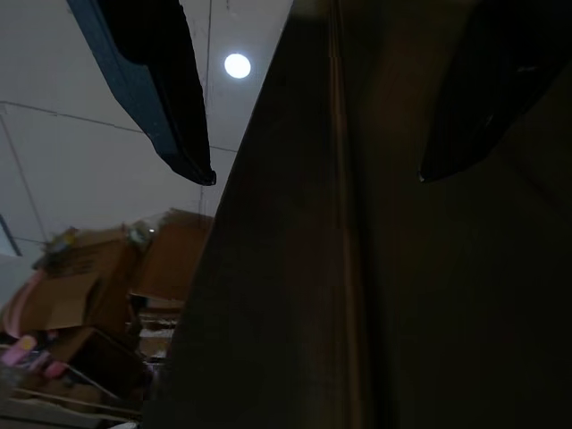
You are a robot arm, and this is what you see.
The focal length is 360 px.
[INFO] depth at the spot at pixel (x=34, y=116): 0.879 m
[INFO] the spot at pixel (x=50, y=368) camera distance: 0.920 m
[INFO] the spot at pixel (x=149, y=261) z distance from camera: 0.946 m
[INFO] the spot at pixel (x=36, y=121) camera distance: 0.885 m
